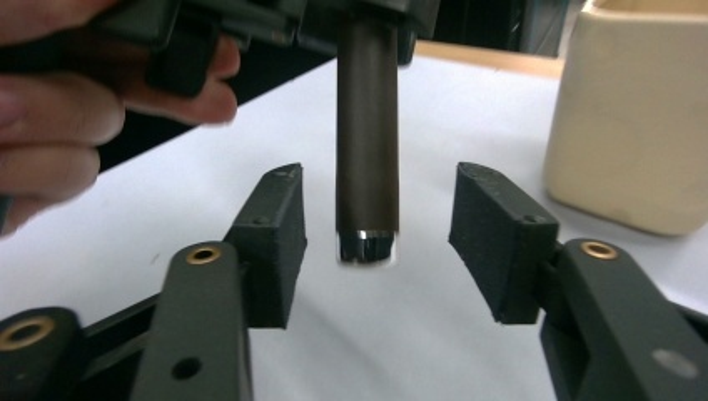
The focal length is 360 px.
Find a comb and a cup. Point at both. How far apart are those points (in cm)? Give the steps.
Comb: at (368, 157), depth ≈ 10.6 cm
Cup: at (635, 117), depth ≈ 16.3 cm
Gap across the image ≈ 12.6 cm
Depth gap = 16.3 - 10.6 = 5.7 cm
Total distance = √(gap across the image² + depth gap²) = √(12.6² + 5.7²) = 13.8 cm
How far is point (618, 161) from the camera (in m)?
0.18
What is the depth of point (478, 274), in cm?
9.4
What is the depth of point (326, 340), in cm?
17.7
